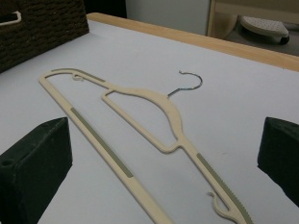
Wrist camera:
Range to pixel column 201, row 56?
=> 40.5 centimetres
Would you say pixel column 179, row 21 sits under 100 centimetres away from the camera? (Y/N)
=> N
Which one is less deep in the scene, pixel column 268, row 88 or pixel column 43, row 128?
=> pixel column 43, row 128
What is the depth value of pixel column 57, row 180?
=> 7.9 centimetres
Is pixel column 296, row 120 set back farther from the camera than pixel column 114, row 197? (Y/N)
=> Y
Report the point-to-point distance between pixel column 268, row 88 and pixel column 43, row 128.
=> 33.2 centimetres
